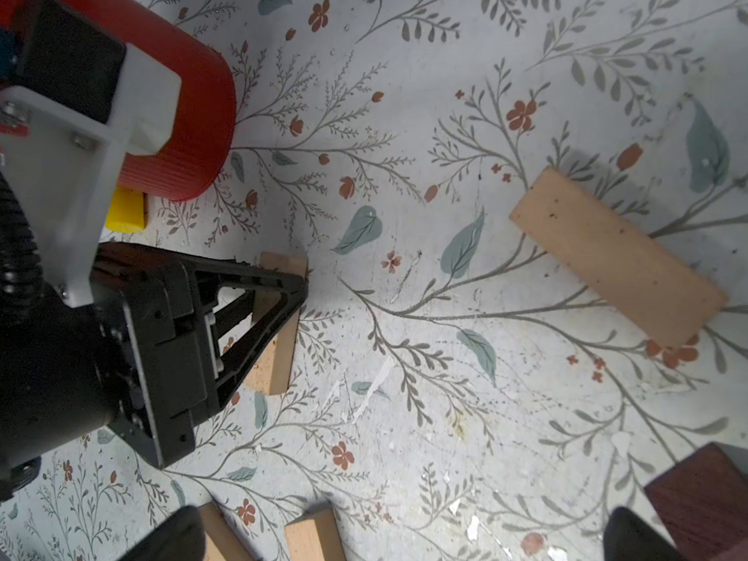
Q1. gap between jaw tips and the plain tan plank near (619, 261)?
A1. 11.3 cm

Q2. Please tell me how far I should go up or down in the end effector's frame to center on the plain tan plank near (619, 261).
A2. 3.4 cm up

